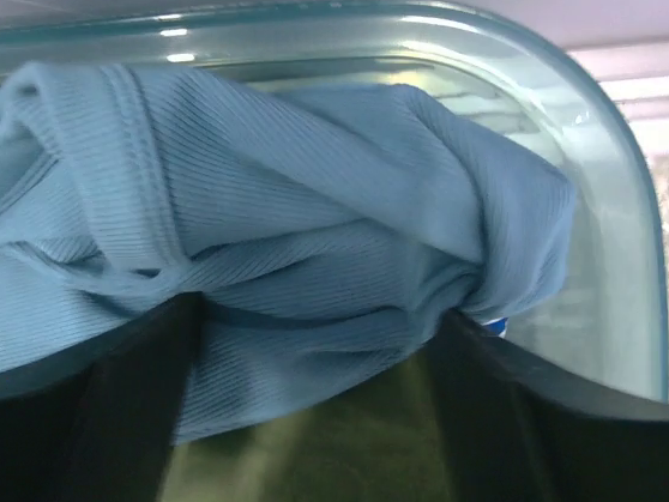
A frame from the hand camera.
For this image, determine the depth of point (299, 242).
4.9 inches
Estimate, in the real 3D scene, the distance from point (100, 116) to point (291, 441).
4.2 inches
How much distance separates the camera from point (478, 494)?
3.6 inches
